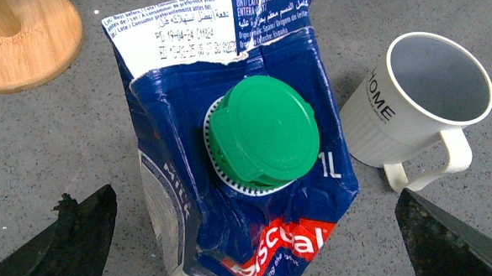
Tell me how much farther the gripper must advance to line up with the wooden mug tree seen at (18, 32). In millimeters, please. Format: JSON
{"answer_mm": 252}
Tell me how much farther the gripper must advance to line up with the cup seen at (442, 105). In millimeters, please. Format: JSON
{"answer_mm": 180}
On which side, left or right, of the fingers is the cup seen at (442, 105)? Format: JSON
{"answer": "right"}
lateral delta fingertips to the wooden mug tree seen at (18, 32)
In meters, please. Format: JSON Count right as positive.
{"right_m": -0.21}
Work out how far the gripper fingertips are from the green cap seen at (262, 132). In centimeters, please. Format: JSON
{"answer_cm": 3}
